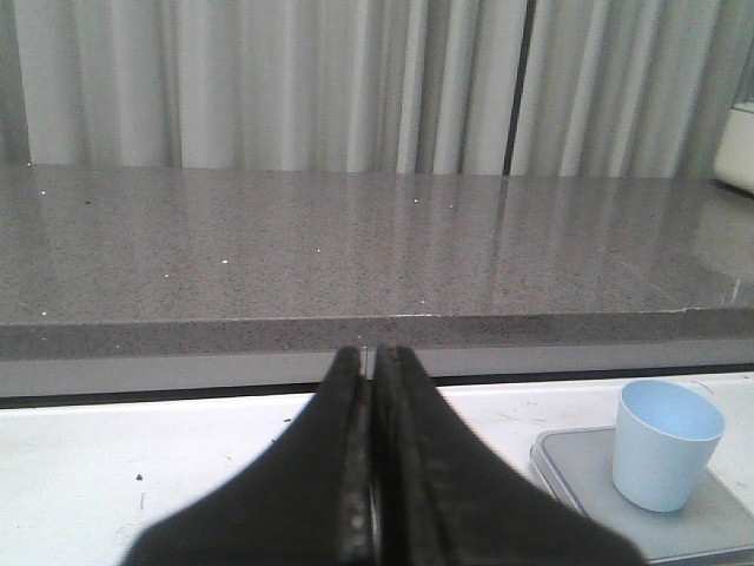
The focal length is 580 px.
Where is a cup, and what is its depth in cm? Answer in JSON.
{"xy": [667, 445], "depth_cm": 42.9}
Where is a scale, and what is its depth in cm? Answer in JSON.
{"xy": [570, 460], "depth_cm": 51.2}
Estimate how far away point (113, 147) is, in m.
1.128
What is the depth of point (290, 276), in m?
0.702
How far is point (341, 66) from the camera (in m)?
1.127
